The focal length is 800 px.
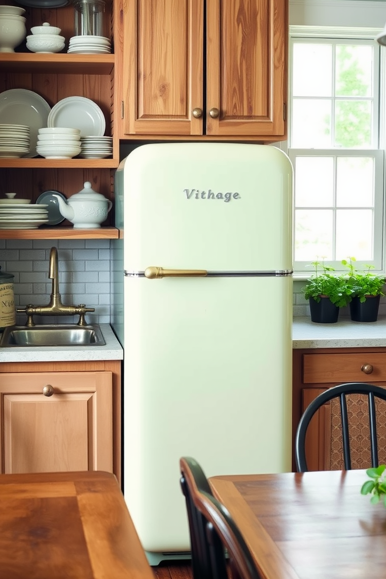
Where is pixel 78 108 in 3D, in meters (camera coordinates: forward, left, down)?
(3.56, 0.51, -0.81)

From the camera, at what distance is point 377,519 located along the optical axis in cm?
156

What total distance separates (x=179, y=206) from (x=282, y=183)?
385 mm

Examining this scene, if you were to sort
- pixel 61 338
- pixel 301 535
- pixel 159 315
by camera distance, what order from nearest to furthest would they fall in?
pixel 301 535 → pixel 159 315 → pixel 61 338

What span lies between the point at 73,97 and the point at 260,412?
5.37ft

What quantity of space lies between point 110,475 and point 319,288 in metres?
1.95

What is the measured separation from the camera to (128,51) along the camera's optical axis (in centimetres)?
322

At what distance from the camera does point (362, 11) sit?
3675mm

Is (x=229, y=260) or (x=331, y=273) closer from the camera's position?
(x=229, y=260)

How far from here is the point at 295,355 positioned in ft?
10.3

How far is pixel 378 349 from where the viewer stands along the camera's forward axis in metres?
3.21

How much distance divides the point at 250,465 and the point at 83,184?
1503 mm

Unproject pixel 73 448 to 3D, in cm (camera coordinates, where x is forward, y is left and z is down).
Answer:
(301, 45, 60)

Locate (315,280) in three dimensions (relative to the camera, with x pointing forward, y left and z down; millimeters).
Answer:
(3573, -545, -40)

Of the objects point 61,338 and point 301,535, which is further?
point 61,338

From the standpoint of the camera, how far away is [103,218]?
3408mm

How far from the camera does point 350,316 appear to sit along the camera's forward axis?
3.71 m

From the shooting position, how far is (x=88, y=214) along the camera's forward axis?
133 inches

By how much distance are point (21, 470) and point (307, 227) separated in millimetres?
1741

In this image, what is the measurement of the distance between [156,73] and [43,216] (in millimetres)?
753

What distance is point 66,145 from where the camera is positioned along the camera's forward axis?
3.32 meters

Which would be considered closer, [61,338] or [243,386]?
[243,386]

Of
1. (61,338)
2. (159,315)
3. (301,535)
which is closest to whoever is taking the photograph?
(301,535)
